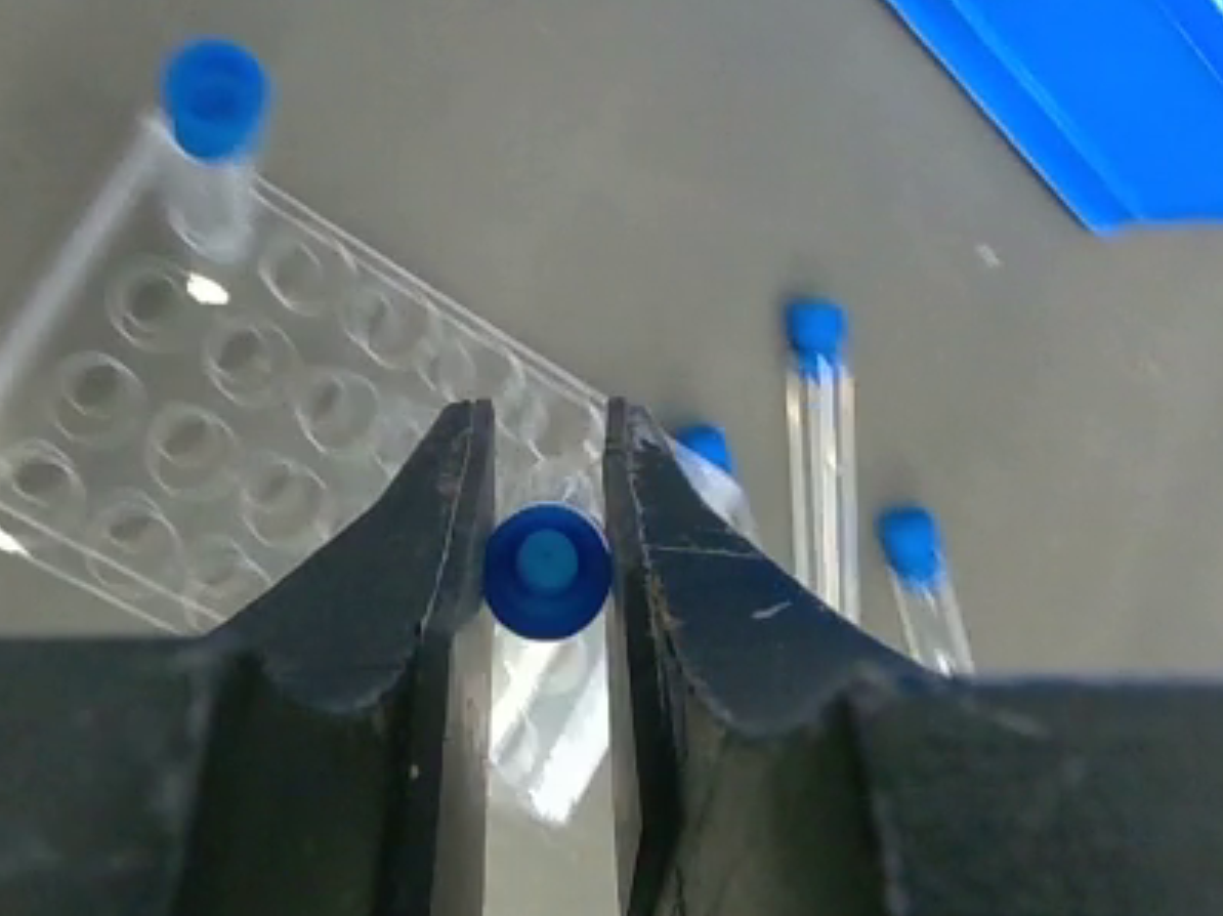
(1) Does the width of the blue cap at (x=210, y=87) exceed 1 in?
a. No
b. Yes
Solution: a.
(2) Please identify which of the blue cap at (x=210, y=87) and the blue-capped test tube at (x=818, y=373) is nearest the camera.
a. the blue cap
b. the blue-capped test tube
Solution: a.
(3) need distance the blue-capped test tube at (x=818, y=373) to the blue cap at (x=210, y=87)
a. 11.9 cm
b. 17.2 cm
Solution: b.
